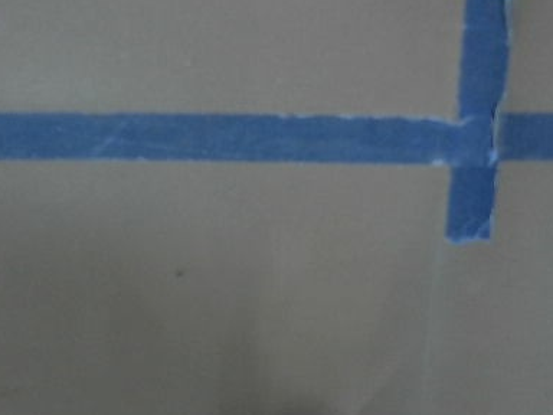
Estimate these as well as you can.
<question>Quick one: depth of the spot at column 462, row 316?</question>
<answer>152mm.</answer>
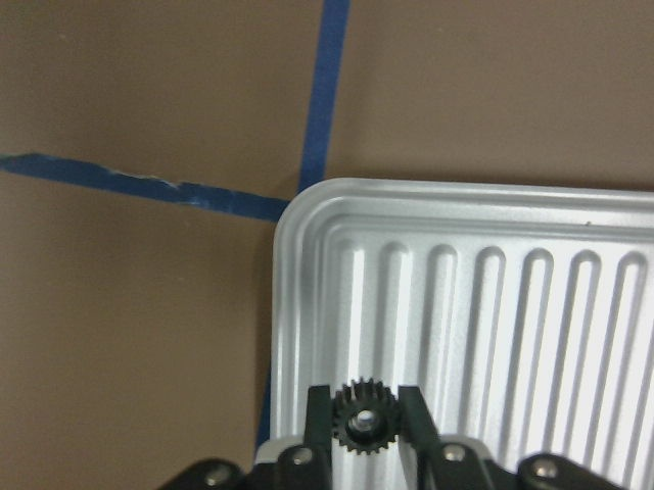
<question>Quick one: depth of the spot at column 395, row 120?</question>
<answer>192mm.</answer>
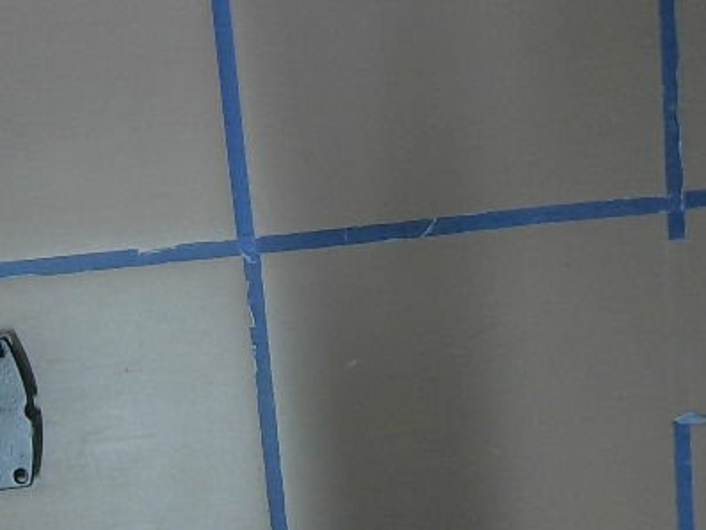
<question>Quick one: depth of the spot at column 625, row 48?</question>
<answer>477mm.</answer>
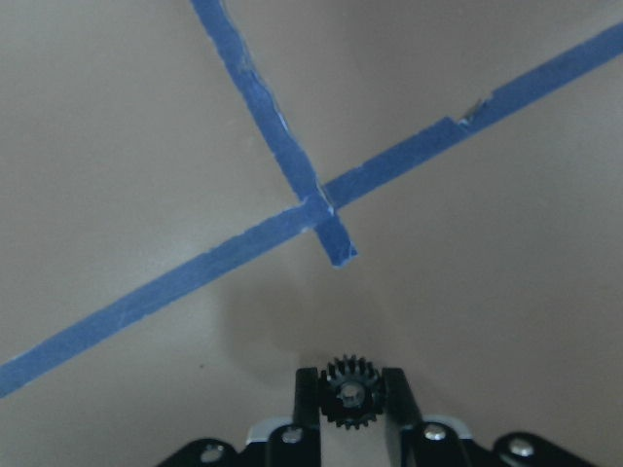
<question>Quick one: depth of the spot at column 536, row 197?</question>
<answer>159mm.</answer>
